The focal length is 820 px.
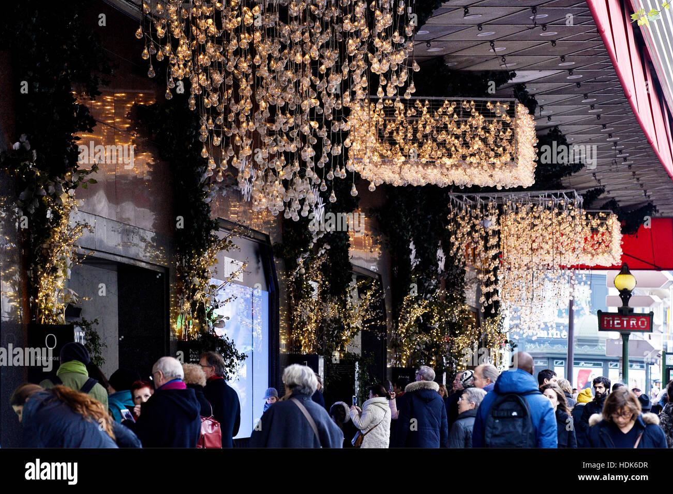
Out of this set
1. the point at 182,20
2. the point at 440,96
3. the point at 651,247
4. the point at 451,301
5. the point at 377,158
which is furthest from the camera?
the point at 651,247

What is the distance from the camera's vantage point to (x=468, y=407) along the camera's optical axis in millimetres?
5847

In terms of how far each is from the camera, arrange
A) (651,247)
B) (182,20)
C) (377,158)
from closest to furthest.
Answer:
(182,20) → (377,158) → (651,247)

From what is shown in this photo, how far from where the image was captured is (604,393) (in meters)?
8.29

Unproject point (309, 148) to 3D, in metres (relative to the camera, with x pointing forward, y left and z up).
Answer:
(7.06, 0.23, 0.84)

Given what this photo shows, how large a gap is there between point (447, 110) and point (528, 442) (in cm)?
633

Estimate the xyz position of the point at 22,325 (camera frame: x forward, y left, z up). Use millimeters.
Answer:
(6183, 2361, -587)

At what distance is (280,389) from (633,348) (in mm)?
22469

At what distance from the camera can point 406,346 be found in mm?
14913

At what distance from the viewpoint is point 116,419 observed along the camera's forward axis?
16.3 ft

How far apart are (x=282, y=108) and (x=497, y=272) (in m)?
10.4

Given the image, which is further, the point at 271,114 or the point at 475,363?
the point at 475,363

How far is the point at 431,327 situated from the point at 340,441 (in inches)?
452

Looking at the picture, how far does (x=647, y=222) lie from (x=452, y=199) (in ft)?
21.2

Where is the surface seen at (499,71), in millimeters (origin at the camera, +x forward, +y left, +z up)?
(11915, -2355, 2536)

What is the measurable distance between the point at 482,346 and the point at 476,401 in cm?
1311

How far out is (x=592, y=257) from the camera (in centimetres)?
1964

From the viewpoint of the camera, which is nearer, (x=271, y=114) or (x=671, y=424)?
(x=671, y=424)

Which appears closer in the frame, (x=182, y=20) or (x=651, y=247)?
(x=182, y=20)

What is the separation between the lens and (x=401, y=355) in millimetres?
14906

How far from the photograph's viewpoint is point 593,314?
3269 cm

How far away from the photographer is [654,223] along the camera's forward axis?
22.0 metres

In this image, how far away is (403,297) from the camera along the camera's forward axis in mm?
15453
